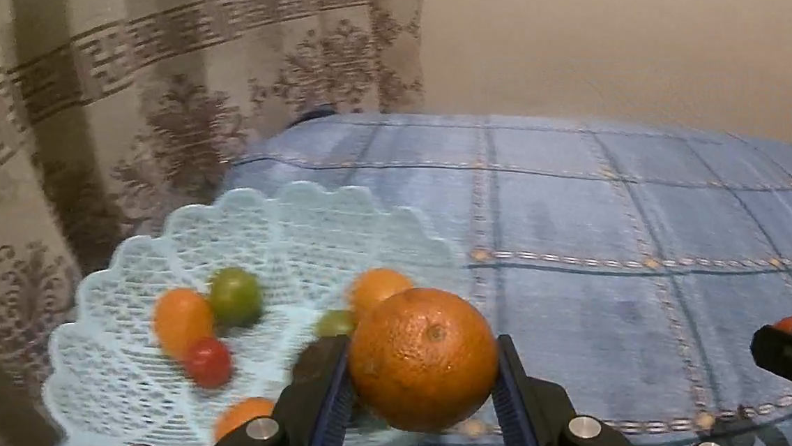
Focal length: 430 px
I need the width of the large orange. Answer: 3.8 cm
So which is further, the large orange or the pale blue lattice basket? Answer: The pale blue lattice basket
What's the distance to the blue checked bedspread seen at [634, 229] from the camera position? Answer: 31.2 cm
